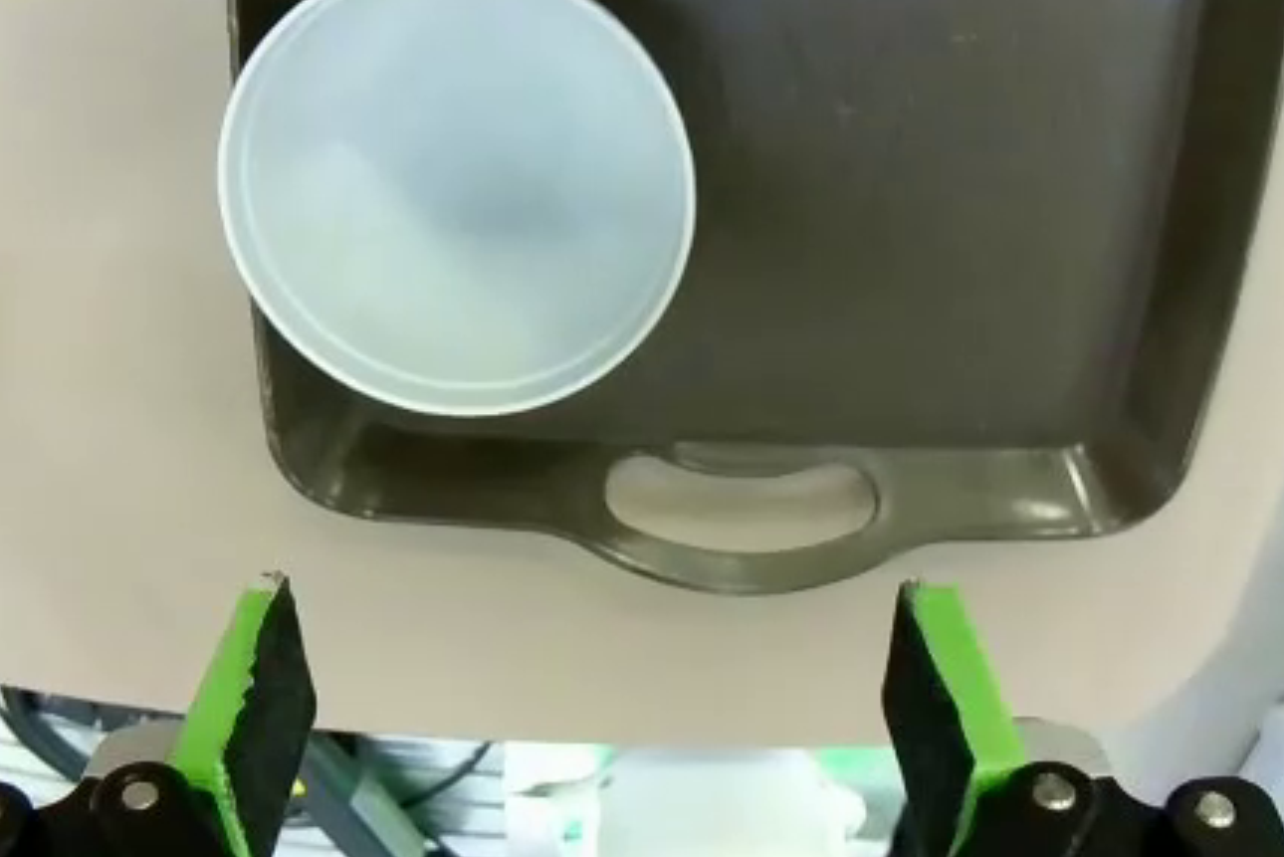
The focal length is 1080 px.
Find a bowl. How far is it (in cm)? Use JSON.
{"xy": [458, 186], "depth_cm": 29.8}
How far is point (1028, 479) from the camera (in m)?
0.334
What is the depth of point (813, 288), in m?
0.318
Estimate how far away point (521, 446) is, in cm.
34.0
